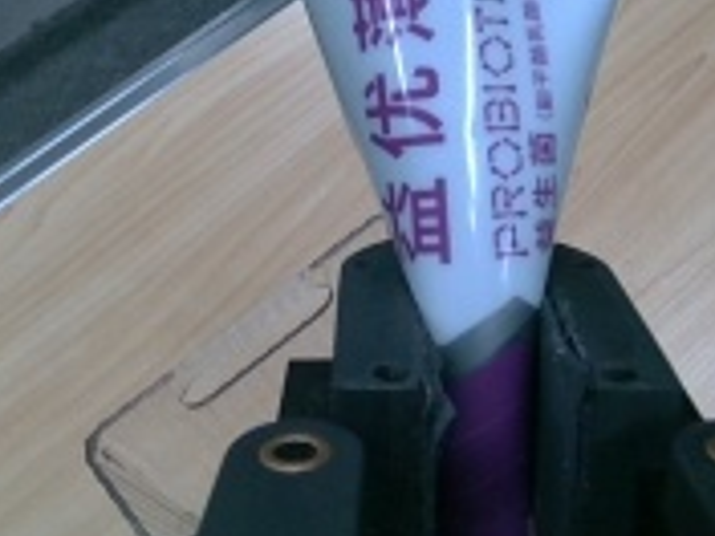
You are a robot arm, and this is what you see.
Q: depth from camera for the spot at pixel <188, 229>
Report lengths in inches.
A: 16.1 in.
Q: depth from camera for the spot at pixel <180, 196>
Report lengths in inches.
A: 16.5 in.
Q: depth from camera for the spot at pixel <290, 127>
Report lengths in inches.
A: 17.0 in.
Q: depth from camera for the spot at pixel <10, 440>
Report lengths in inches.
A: 14.4 in.
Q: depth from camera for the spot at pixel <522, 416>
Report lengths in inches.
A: 3.6 in.
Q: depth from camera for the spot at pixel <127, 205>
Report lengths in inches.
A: 16.6 in.
